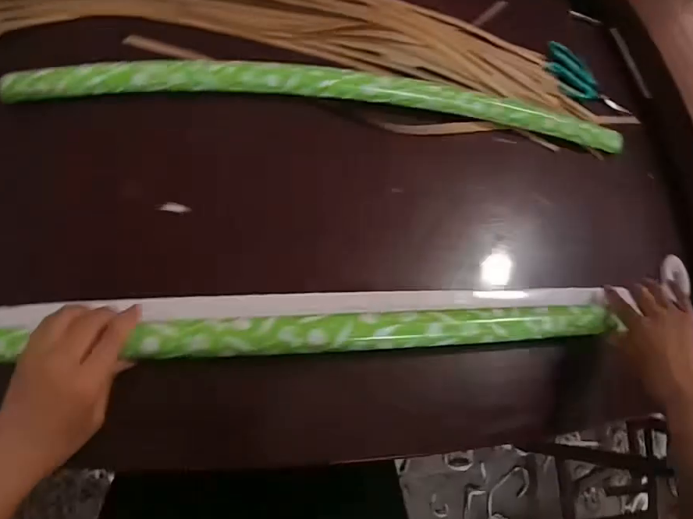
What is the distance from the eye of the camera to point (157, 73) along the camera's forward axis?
39.2cm

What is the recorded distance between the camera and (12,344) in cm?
28.5

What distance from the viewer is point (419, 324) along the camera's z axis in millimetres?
370

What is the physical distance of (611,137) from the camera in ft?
1.78

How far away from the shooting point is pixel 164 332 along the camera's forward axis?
12.35 inches

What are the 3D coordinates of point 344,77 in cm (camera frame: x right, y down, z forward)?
(0.4, -17.6, 44.4)

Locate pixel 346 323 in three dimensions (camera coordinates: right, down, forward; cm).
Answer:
(0.0, 4.8, 35.7)

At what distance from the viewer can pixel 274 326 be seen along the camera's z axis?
13.36 inches

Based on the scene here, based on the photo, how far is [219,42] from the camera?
0.54 meters

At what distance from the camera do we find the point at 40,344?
0.880ft

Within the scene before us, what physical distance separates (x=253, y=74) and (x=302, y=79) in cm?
4.6

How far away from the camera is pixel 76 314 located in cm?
28.8

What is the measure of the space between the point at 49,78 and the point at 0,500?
1.204 feet

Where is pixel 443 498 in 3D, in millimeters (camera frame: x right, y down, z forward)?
(274, 594, 1108)
